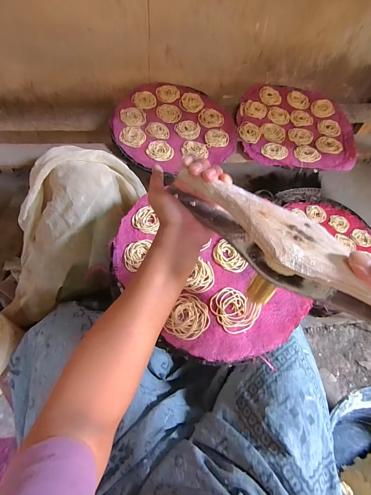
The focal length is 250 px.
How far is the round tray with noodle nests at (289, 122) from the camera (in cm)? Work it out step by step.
Endpoints: (235, 122), (353, 132)
True size: about 37.1 cm
Size in the image = sqrt((353 - 235)^2 + (132 - 122)^2) = 118 px
Distance from the camera = focal length * true size / size in the image = 250 * 37.1 / 118 = 78.6 cm
